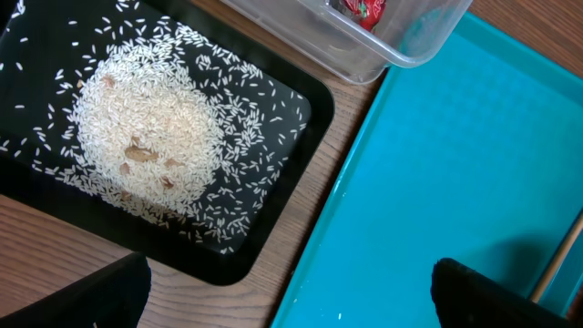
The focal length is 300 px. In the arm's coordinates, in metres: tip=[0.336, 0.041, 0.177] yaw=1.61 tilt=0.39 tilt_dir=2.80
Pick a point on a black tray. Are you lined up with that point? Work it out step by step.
Black tray: at (27, 186)
Going straight down, the gripper lands at: (262, 182)
Gap right in the image: about -0.188 m
Gap up in the image: about 0.001 m
Image right, in the arm's axes = (cos(yaw), sin(yaw)) = (cos(1.61), sin(1.61)) = (-0.039, 0.999)
Image up, in the arm's axes = (-sin(yaw), cos(yaw)) = (-0.999, -0.039)
Move = gap right * image right + gap up * image up = -0.188 * (-0.039, 0.999) + 0.001 * (-0.999, -0.039) = (0.006, -0.188) m
Target = tip + move = (0.336, 0.041) + (0.006, -0.188) = (0.342, -0.147) m
Length of the move = sqrt(0.006^2 + (-0.188)^2) = 0.188 m
Lined up (within 0.02 m)? 0.188 >= 0.02, so no
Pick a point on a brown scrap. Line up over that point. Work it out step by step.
Brown scrap: at (138, 154)
Going straight down, the gripper lands at: (262, 182)
Gap right in the image: about -0.105 m
Gap up in the image: about 0.026 m
Image right, in the arm's axes = (cos(yaw), sin(yaw)) = (cos(1.61), sin(1.61)) = (-0.039, 0.999)
Image up, in the arm's axes = (-sin(yaw), cos(yaw)) = (-0.999, -0.039)
Move = gap right * image right + gap up * image up = -0.105 * (-0.039, 0.999) + 0.026 * (-0.999, -0.039) = (-0.022, -0.106) m
Target = tip + move = (0.336, 0.041) + (-0.022, -0.106) = (0.314, -0.065) m
Length of the move = sqrt((-0.022)^2 + (-0.106)^2) = 0.108 m
Lined up before moving (within 0.02 m)? 0.108 >= 0.02, so no
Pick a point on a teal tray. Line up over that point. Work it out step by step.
Teal tray: at (458, 185)
Going straight down, the gripper lands at: (262, 182)
Gap right in the image: about 0.200 m
Gap up in the image: about -0.006 m
Image right, in the arm's axes = (cos(yaw), sin(yaw)) = (cos(1.61), sin(1.61)) = (-0.039, 0.999)
Image up, in the arm's axes = (-sin(yaw), cos(yaw)) = (-0.999, -0.039)
Move = gap right * image right + gap up * image up = 0.200 * (-0.039, 0.999) + (-0.006) * (-0.999, -0.039) = (-0.002, 0.200) m
Target = tip + move = (0.336, 0.041) + (-0.002, 0.200) = (0.334, 0.241) m
Length of the move = sqrt((-0.002)^2 + 0.200^2) = 0.200 m
Lined up before moving (within 0.02 m)? 0.200 >= 0.02, so no
